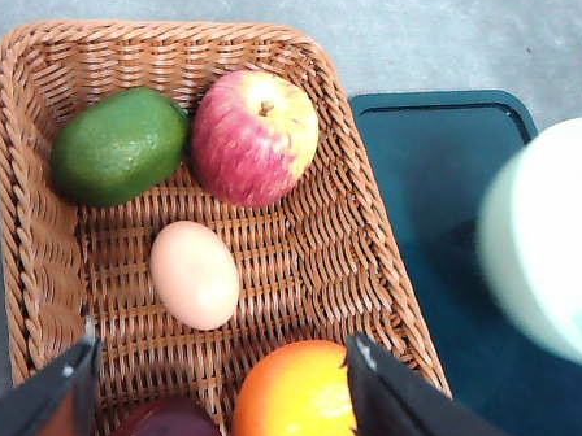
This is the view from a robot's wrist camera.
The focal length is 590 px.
<question>10 cm of clearance, enough for the green bumpy fruit located at column 124, row 145?</question>
<answer>yes</answer>
<question>What's the grasp width for the red-yellow apple located at column 256, row 121 (centimetres)? Digits only.</question>
<answer>6.7</answer>
<question>What's the straight distance from the basket located at column 317, row 256 over to the orange fruit located at column 294, row 424 (centimetres)? Digits only.</question>
<answer>11.4</answer>
<question>camera to the basket located at column 317, row 256 distance pls
Give it in centimetres. Digits only.</question>
<answer>34.9</answer>
